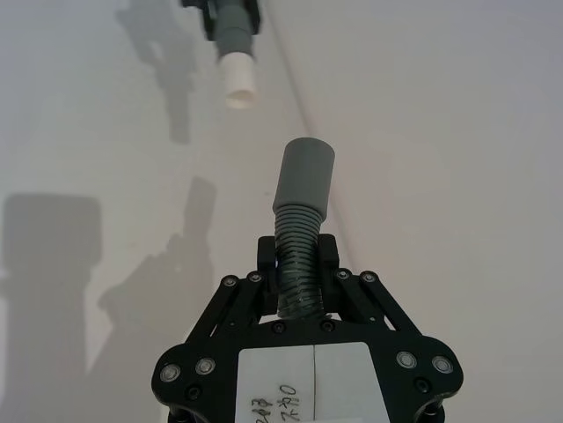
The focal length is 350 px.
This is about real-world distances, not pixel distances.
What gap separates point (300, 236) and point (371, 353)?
7.0 cm

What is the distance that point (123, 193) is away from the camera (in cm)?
27.8

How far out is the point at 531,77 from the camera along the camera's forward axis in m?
0.392

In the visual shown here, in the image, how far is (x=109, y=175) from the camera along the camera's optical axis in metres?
0.275

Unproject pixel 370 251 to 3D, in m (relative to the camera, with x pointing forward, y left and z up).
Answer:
(0.528, -0.134, -0.061)

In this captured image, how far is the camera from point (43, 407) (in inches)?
7.58

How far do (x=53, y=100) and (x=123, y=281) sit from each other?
15.1 centimetres

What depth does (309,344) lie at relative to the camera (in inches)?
4.22

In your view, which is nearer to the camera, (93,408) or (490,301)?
(93,408)

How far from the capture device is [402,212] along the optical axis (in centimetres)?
49.4

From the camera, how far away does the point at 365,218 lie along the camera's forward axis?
0.531m

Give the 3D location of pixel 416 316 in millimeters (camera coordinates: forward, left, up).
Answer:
(492, -191, -151)

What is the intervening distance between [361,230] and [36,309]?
42.5cm

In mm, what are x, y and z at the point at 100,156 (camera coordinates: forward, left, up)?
(275, 146, 44)

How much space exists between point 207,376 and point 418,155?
0.445 m

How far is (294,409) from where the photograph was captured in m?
0.091

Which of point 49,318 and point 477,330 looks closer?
point 49,318

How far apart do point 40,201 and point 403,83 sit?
1.462 ft

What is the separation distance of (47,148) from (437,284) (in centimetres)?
46.5

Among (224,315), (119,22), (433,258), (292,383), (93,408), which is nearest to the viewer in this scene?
(292,383)

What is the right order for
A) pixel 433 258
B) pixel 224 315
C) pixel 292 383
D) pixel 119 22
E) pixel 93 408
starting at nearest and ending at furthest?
pixel 292 383
pixel 224 315
pixel 93 408
pixel 119 22
pixel 433 258

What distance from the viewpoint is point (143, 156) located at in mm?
303
